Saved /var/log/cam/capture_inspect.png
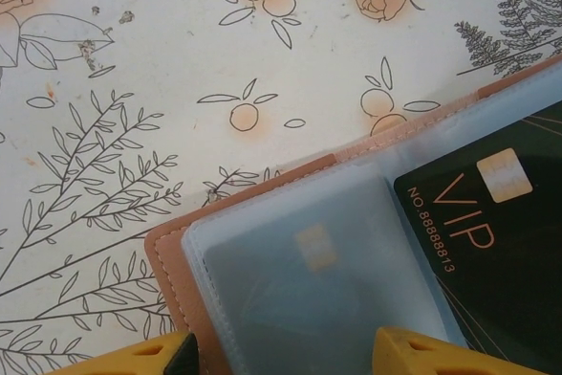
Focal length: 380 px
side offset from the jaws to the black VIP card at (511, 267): Right by 54mm
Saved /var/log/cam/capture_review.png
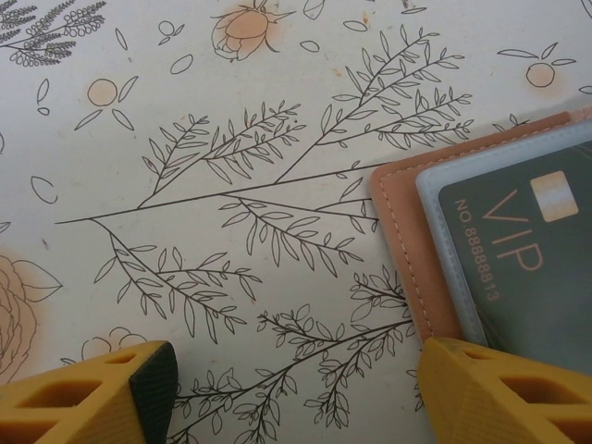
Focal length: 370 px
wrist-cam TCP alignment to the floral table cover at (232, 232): Left by 19mm, up by 25mm
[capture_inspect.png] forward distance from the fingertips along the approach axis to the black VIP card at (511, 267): 5mm
